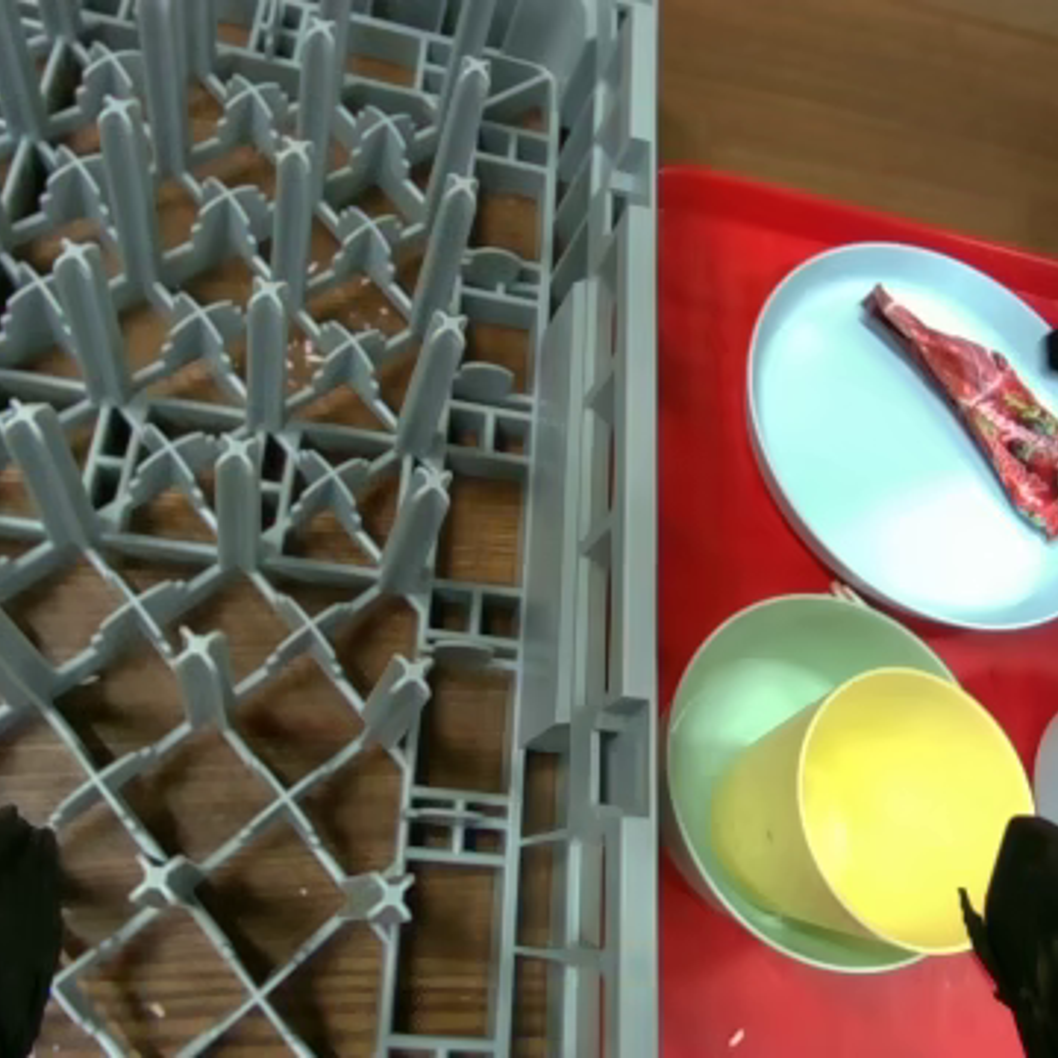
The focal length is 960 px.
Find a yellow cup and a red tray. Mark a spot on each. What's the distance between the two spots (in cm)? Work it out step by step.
Yellow cup: pixel (865, 803), depth ≈ 31.9 cm
Red tray: pixel (742, 230), depth ≈ 44.9 cm
Difference in the image plane ≈ 23.4 cm
Depth difference = 44.9 − 31.9 = 13.0 cm
Distance = √(difference in the image plane² + depth difference²) = √(23.4² + 13.0²) = 26.8 cm
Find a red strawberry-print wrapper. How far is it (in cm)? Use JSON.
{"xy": [1056, 468], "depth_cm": 42.1}
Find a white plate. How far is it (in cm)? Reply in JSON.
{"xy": [886, 486], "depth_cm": 40.9}
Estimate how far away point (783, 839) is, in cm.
26.3
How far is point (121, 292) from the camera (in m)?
0.34
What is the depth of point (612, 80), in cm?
35.7
